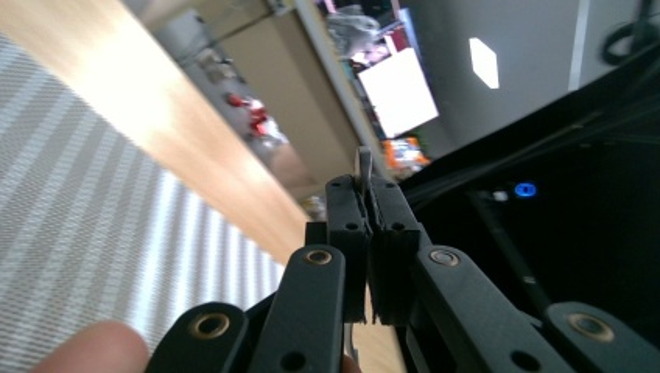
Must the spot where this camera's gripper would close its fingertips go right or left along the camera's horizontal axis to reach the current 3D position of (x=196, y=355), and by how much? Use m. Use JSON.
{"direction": "left", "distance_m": 0.030}

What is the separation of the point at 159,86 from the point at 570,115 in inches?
64.33

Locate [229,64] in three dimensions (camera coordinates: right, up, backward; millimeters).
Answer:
(-624, 762, -2094)

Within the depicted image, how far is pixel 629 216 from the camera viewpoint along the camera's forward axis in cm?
124.2

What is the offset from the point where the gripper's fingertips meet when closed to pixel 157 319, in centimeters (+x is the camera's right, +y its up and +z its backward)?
(-9.3, -5.7, -4.9)

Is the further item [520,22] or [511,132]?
[520,22]

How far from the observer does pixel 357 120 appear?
1.740m

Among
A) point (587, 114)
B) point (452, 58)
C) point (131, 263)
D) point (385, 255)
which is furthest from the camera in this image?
point (452, 58)

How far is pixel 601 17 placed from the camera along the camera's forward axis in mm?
2182

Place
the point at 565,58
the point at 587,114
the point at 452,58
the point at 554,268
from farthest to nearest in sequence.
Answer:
the point at 452,58, the point at 565,58, the point at 587,114, the point at 554,268

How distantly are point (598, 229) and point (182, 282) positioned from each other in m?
1.539

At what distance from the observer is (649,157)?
51.45 inches

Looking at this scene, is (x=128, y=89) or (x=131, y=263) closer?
(x=131, y=263)

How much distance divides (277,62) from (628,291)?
1.584 metres

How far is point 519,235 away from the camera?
4.495ft

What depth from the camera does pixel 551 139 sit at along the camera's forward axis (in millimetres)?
1420

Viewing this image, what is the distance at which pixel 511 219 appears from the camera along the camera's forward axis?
1.416m

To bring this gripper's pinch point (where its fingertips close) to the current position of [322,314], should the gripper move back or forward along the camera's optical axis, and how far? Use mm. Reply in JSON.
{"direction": "back", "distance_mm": 57}

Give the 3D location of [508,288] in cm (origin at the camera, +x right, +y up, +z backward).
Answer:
(67.3, -38.4, -127.0)

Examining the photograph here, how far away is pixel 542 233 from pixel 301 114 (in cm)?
119.9

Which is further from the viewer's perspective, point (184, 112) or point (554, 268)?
point (554, 268)

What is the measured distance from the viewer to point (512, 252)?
132.5 centimetres

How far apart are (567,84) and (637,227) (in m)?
1.899

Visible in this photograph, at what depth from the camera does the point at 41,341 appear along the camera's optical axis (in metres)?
0.115

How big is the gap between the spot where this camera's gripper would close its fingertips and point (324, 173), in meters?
1.914

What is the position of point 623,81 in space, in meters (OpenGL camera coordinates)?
(1.176, 0.423, -1.344)

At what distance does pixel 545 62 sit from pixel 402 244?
3.329m
